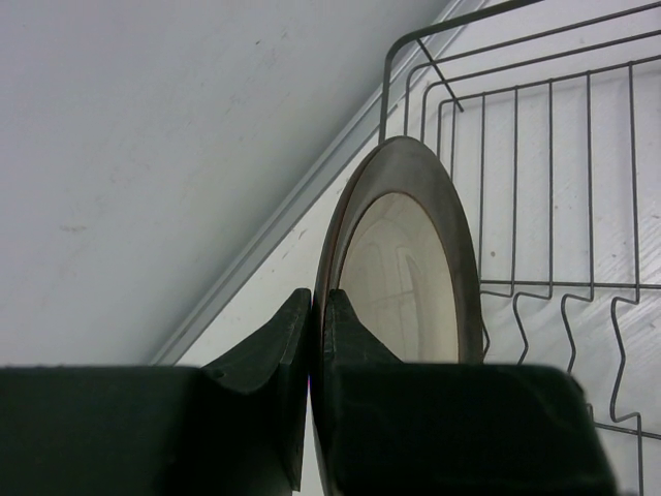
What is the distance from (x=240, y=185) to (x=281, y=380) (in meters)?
0.476

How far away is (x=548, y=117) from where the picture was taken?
377mm

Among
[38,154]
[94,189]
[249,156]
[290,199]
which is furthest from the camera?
[290,199]

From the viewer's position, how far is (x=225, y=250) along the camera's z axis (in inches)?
23.34

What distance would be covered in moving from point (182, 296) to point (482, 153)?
18.41 inches

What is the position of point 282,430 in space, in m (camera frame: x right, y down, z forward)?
(-0.010, 0.034, 0.076)

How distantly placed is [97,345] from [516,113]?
0.635m

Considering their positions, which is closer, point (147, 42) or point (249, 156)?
point (147, 42)

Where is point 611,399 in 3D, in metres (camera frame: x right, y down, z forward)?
(0.221, 0.116, 0.316)

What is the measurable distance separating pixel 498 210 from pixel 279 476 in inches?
14.35

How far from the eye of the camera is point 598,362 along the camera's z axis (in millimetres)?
325

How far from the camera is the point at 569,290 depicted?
13.57 inches

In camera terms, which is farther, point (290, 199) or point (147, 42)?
point (290, 199)

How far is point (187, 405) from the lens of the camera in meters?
0.038

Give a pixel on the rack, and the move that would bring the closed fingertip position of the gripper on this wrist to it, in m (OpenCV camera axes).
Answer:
[547,207], offset (0.202, -0.059, 0.216)

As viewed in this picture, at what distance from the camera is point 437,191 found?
0.810 ft

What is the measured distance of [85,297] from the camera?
52.1 cm

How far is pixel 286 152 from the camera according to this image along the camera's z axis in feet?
1.721
